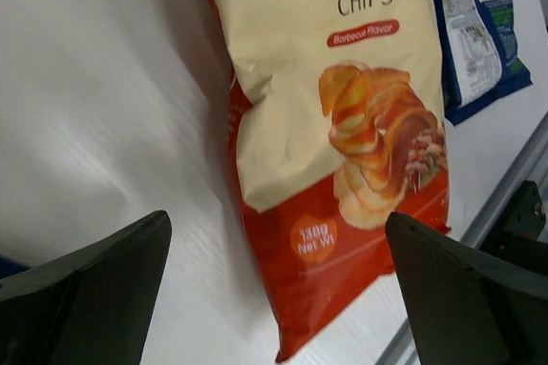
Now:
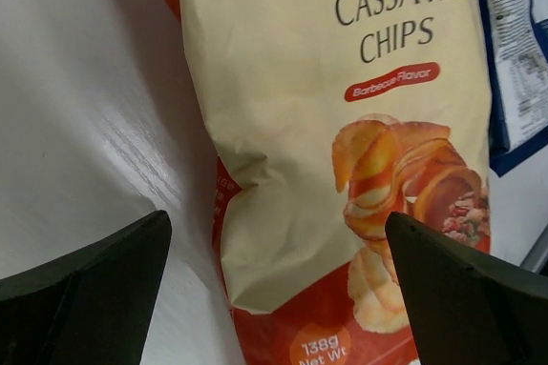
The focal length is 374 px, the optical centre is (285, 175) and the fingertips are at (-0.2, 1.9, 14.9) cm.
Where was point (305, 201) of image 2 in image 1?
[299, 120]
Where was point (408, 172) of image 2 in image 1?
[378, 109]
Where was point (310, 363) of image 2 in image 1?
[306, 246]
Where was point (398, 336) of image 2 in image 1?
[374, 233]
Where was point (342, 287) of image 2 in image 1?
[329, 189]
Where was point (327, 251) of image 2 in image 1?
[317, 163]
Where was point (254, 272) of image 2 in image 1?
[262, 174]
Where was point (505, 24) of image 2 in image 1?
out of view
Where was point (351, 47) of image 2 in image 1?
[331, 1]
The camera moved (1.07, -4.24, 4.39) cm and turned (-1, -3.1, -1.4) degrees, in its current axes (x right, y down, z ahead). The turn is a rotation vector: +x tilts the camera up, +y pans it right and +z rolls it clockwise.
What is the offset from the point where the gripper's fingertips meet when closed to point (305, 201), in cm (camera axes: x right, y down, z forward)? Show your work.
Match in image 1: (299, 120)
Lens distortion: small
Corrected for the turn = (299, 120) rotated by (1, 3.1, 1.4) degrees = (321, 114)
Shift in y = 114 − 201 = -87 px
Pixels from centre = 114 − 175 = -61 px
Depth = (focal length × move down − pixels from centre × move ahead) ÷ shift = (374 × (-4.24) − (-61) × 4.39) ÷ (-87) = (-1585.76 − (-267.79)) ÷ (-87) = -1317.97 ÷ (-87) = 15.1 cm
Right of the camera = (x − centre x) × depth ÷ focal length = (305 − 285) × 15.1 ÷ 374 = 0.8 cm
Down from the camera = (y − centre y) × depth ÷ focal length = (201 − 175) × 15.1 ÷ 374 = 1.0 cm
From the fingertips = (right, down, depth) − fingertips = (0.8, 1.0, 15.1) − (-0.2, 1.9, 14.9) = (1.0, -0.9, 0.2) cm
Between the fingers? maybe
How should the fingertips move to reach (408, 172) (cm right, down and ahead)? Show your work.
Match in image 1: (378, 109)
Lens distortion: small
Corrected for the turn = (378, 109) rotated by (1, 3.1, 1.4) degrees = (402, 104)
Shift in y = 104 − 172 = -68 px
Pixels from centre = 104 − 175 = -71 px
Depth = (focal length × move down − pixels from centre × move ahead) ÷ shift = (374 × (-4.24) − (-71) × 4.39) ÷ (-68) = (-1585.76 − (-311.69)) ÷ (-68) = -1274.07 ÷ (-68) = 18.7 cm
Right of the camera = (x − centre x) × depth ÷ focal length = (408 − 285) × 18.7 ÷ 374 = 6.1 cm
Down from the camera = (y − centre y) × depth ÷ focal length = (172 − 175) × 18.7 ÷ 374 = -0.1 cm
From the fingertips = (right, down, depth) − fingertips = (6.1, -0.1, 18.7) − (-0.2, 1.9, 14.9) = (6.3, -2.0, 3.8) cm
Between the fingers? no
